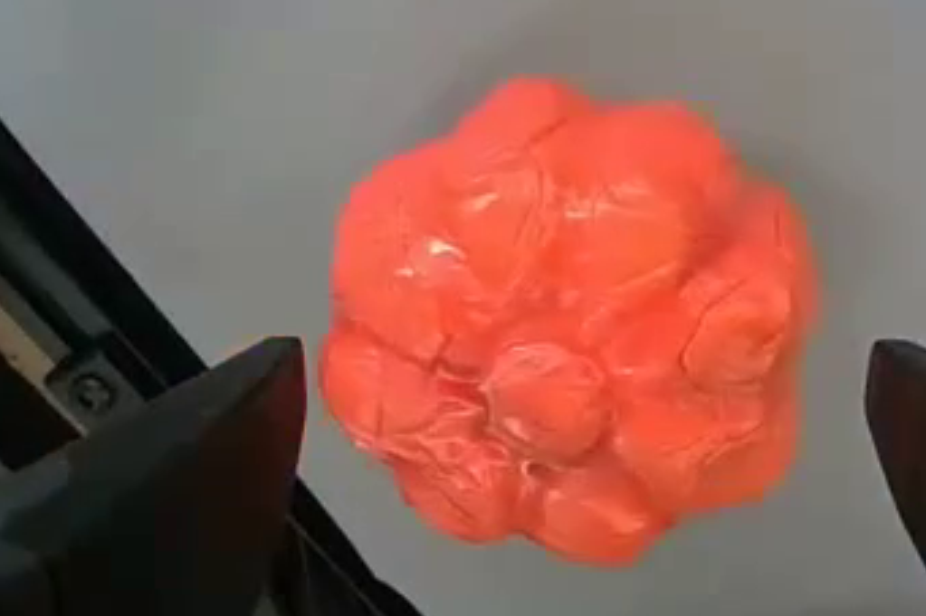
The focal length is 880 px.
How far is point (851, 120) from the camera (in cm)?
14.3
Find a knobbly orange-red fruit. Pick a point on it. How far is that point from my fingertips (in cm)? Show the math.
Where the fingertips would meet: pixel (592, 376), depth ≈ 11.0 cm
Knobbly orange-red fruit: pixel (568, 324), depth ≈ 11.5 cm
Forward = object depth - fingertip depth = 11.5 - 11.0 = 0.5 cm
Right of the fingertips ≈ -0.2 cm
Down from the fingertips ≈ -0.6 cm
Distance = √(forward² + right² + down²) = √(0.5² + (-0.2)² + (-0.6)²) = 0.8 cm
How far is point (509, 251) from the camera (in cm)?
11.5
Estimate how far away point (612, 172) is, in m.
0.115
